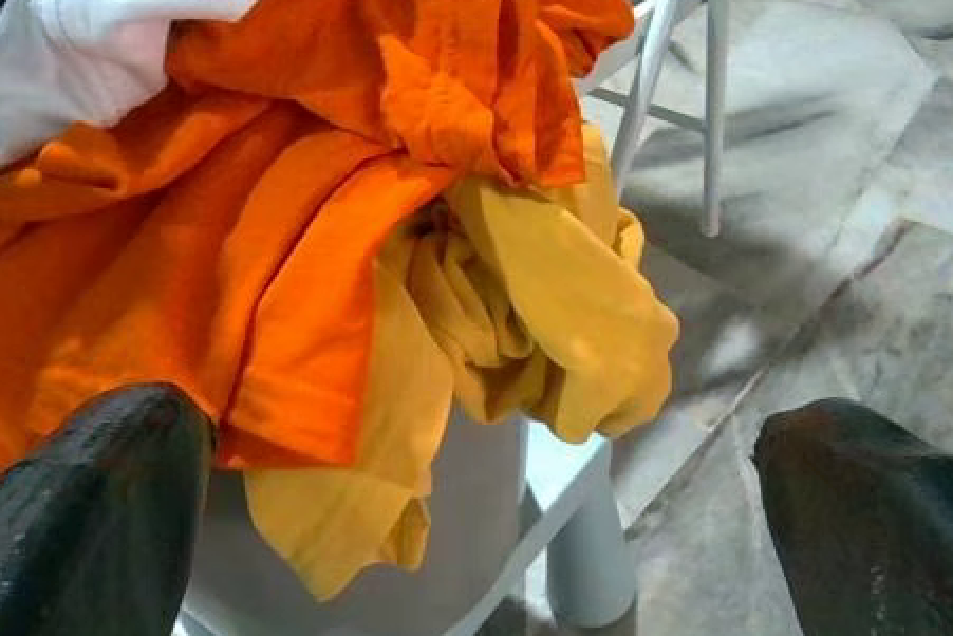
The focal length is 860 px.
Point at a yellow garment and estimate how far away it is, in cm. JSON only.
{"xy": [514, 296], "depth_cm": 27.7}
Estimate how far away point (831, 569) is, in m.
0.08
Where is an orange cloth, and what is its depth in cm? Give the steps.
Location: (191, 246)
Edge pixels: (78, 126), (311, 463)
Apparent size = sqrt((311 - 78)^2 + (463 - 126)^2) = 410 px
Real size ≈ 12.7 cm
Distance = focal length * real size / apparent size = 860 * 12.7 / 410 = 26.6 cm
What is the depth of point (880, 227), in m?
1.13
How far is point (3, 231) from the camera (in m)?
0.27
